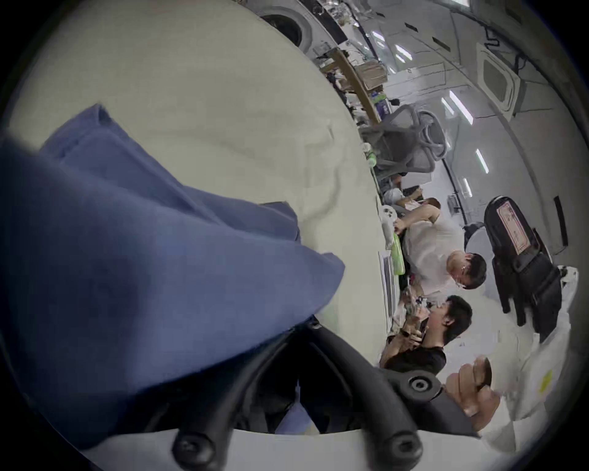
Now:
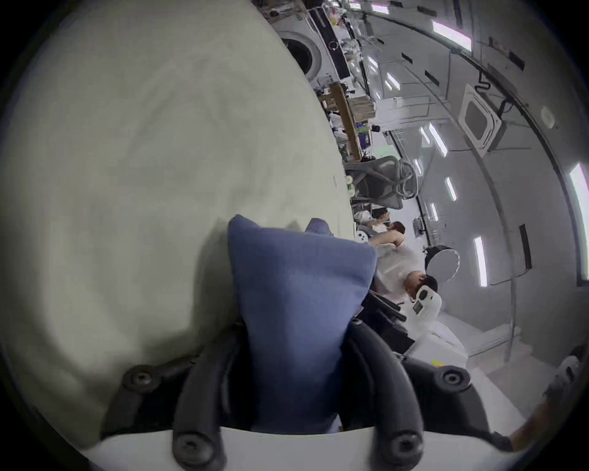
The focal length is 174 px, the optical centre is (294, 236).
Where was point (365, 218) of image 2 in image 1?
[396, 196]
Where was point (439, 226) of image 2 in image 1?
[474, 202]
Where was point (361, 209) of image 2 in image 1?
[390, 187]
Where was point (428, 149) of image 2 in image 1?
[453, 120]
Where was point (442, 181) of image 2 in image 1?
[472, 153]
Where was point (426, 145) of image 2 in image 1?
[450, 116]
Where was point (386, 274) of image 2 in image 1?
[423, 257]
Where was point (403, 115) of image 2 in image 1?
[421, 86]
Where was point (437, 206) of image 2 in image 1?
[470, 181]
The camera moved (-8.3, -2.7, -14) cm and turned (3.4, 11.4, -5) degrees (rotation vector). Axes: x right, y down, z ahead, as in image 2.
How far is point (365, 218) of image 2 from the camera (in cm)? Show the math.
Same point in image 1: (396, 196)
Lens distortion: too large to triangulate
Depth by eye ≈ 207.8 cm
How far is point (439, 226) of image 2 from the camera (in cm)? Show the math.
Same point in image 1: (474, 202)
Lens distortion: too large to triangulate
Depth by eye ≈ 511.5 cm
